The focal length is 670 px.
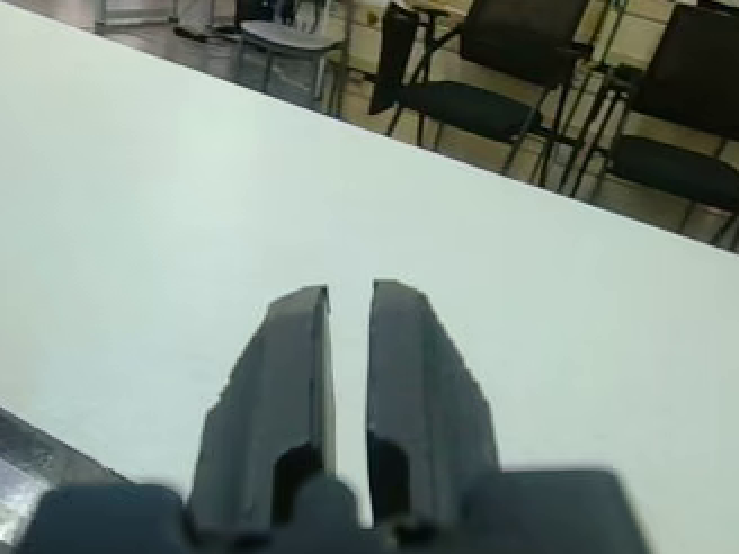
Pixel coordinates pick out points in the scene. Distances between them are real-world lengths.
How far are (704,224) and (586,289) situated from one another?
2280 mm

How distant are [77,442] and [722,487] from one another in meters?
0.290

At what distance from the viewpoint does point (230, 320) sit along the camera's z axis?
13.59 inches

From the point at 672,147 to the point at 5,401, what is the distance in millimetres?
2503

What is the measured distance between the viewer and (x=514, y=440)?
31.1 cm

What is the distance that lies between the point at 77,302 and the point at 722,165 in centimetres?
246.5

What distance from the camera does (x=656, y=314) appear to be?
484mm

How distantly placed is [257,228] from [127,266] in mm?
107

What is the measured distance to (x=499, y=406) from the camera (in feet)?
1.090

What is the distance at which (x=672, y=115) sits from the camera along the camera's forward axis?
2.322 metres

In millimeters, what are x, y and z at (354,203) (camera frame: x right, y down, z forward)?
(-12, -58, 536)

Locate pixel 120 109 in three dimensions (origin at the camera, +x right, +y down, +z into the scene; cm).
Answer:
(-22.8, -15.3, 61.8)

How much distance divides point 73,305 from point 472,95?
2307 millimetres

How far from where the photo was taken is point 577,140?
2483 mm

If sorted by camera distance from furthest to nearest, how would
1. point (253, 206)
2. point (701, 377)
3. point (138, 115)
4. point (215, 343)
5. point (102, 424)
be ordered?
point (138, 115), point (253, 206), point (701, 377), point (215, 343), point (102, 424)

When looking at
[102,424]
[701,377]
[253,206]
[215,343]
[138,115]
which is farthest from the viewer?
[138,115]

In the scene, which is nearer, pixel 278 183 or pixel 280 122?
pixel 278 183

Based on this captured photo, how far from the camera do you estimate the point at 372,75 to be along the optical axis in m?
2.745

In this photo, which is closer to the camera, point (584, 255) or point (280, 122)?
point (584, 255)

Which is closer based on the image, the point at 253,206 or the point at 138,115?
the point at 253,206

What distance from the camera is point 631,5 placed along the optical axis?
2.518 meters

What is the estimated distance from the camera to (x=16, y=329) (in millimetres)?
298

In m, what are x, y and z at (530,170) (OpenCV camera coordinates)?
(0.625, -0.413, 2.662)
